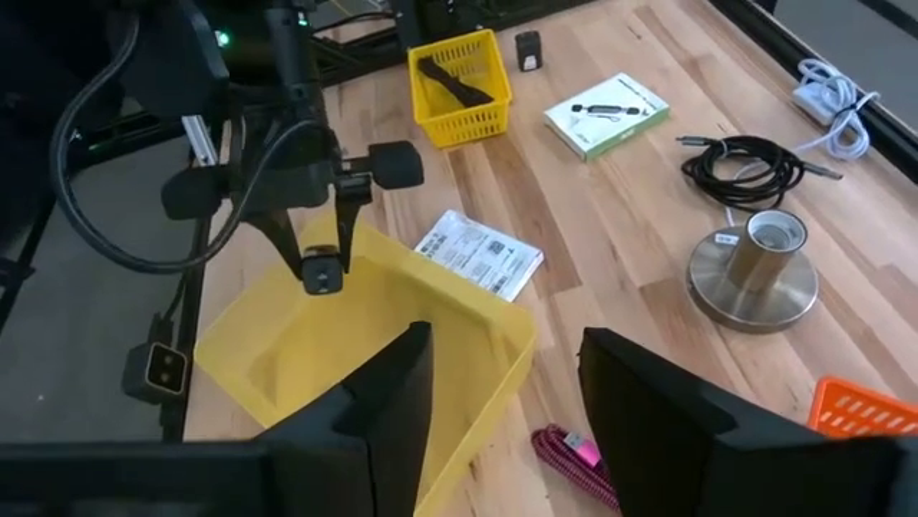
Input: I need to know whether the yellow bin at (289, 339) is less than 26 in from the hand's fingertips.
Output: yep
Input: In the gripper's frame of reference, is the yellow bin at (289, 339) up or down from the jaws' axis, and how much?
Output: down: 7.4 in
